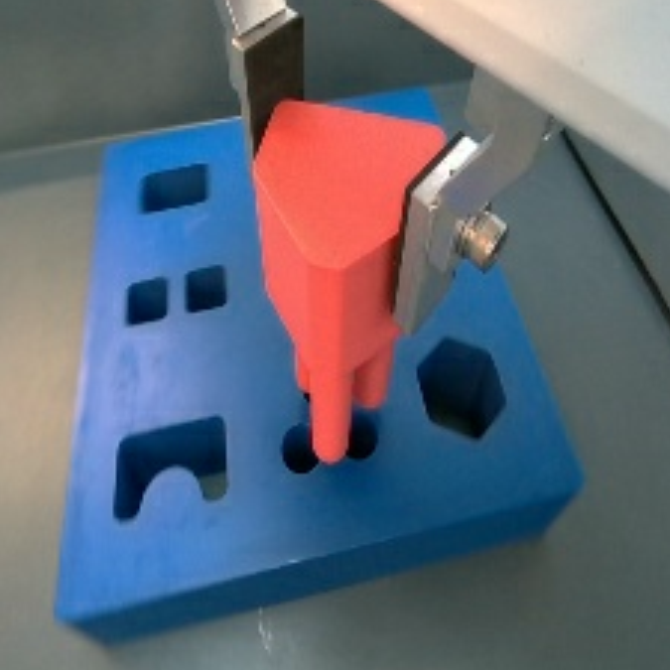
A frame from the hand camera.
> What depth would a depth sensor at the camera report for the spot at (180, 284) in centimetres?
25.4 centimeters
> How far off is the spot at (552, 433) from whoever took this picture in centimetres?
21.8 centimeters
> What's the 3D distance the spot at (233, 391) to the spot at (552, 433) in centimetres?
15.0 centimeters
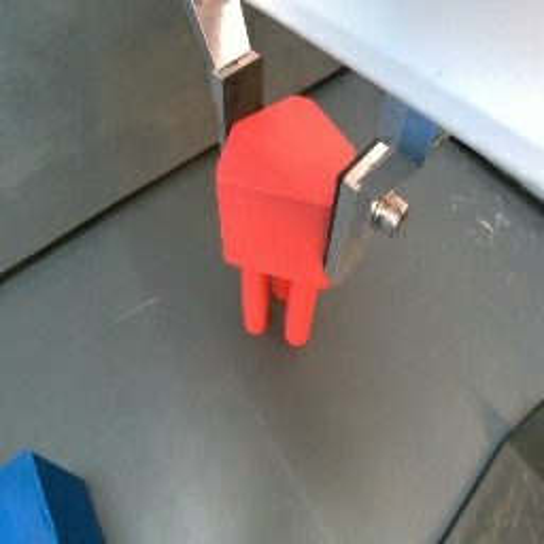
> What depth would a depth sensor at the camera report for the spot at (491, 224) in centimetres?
25.5 centimeters
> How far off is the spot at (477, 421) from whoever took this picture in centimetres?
18.9 centimeters
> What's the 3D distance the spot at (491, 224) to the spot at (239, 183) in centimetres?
22.1 centimeters
